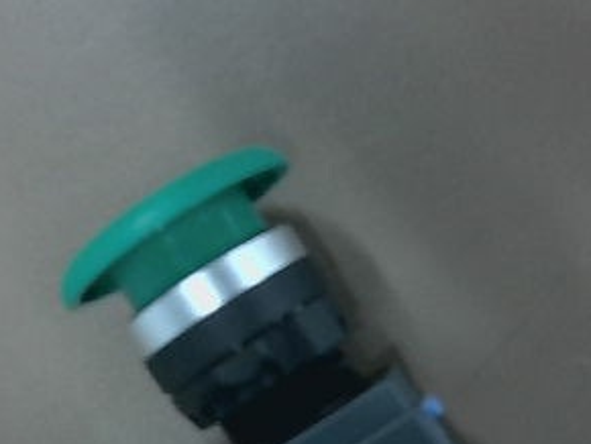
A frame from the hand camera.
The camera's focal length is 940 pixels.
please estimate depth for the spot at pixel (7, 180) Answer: Its depth is about 0.175m.
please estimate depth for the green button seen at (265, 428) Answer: Its depth is about 0.137m.
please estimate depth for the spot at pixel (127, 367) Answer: Its depth is about 0.167m.
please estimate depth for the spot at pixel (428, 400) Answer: Its depth is about 0.159m.
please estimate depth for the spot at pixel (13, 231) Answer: Its depth is about 0.174m.
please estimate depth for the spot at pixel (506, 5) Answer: Its depth is about 0.165m.
